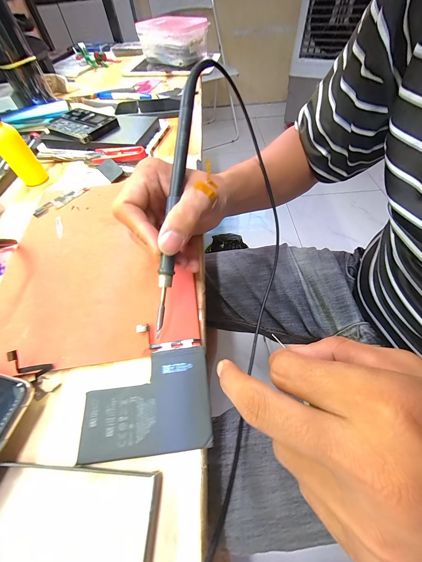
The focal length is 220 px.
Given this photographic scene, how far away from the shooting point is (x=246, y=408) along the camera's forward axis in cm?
10.4

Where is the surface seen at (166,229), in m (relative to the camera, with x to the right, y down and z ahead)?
(-0.033, -0.038, 0.164)

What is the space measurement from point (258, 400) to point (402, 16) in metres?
0.30

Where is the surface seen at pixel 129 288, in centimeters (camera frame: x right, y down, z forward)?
(-7.8, 0.7, 21.4)

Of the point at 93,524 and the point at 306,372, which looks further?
the point at 93,524

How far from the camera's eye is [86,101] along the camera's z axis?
0.48 m

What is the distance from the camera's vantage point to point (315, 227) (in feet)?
3.87

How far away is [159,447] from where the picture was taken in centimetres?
14.5

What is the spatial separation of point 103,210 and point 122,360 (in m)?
0.19

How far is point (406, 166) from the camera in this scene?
204 millimetres

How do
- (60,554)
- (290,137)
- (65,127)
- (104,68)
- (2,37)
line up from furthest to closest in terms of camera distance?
(104,68) > (2,37) > (65,127) > (290,137) > (60,554)

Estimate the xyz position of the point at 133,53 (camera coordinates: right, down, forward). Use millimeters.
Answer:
(-232, -684, 666)

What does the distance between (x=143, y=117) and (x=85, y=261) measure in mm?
316

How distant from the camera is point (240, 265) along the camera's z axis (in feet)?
1.48

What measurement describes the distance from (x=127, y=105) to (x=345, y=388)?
0.60 meters

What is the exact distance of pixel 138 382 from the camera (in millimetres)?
167

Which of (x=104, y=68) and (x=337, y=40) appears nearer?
(x=104, y=68)

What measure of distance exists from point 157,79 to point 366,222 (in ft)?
3.68

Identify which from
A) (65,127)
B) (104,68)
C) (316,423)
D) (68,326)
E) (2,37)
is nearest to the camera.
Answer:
(316,423)

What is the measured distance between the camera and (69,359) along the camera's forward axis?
178 mm

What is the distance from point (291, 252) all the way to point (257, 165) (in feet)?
0.71

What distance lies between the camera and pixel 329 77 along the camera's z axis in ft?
0.87

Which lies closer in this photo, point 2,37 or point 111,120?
point 111,120
